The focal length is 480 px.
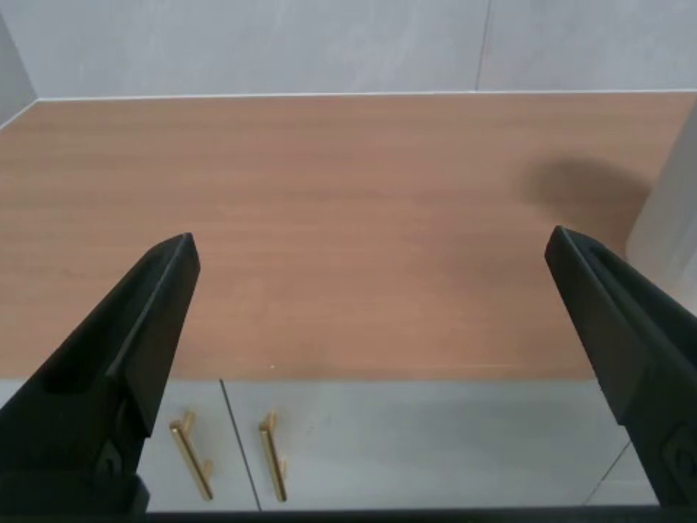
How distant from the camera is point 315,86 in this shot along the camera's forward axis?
81.9 centimetres

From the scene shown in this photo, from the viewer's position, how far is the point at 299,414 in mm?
410

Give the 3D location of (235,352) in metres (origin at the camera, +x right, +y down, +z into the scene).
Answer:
(-0.089, 0.072, 0.370)

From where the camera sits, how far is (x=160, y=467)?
46.6cm

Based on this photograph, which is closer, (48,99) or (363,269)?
(363,269)

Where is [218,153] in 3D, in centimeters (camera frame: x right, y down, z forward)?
(-18.0, -15.1, 64.7)

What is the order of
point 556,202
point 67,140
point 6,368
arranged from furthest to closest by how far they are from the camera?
1. point 67,140
2. point 556,202
3. point 6,368

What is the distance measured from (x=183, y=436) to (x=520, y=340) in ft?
0.991

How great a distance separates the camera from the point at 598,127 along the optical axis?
2.387 feet

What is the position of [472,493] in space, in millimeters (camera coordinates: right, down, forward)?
(148, 275, 549)

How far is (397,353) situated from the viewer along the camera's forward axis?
373mm

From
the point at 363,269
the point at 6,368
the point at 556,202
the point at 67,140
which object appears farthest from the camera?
the point at 67,140

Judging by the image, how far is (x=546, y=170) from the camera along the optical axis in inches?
24.55

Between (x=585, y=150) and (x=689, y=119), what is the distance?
0.293m

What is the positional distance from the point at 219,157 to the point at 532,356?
18.47 inches

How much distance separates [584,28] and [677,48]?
0.581ft

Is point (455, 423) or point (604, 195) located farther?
point (604, 195)

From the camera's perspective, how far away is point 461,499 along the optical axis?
56.0 centimetres

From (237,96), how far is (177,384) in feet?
2.005

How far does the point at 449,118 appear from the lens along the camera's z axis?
2.490 ft

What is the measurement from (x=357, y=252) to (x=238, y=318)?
141 mm

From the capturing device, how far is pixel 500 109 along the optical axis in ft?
2.609

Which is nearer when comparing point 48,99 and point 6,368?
point 6,368
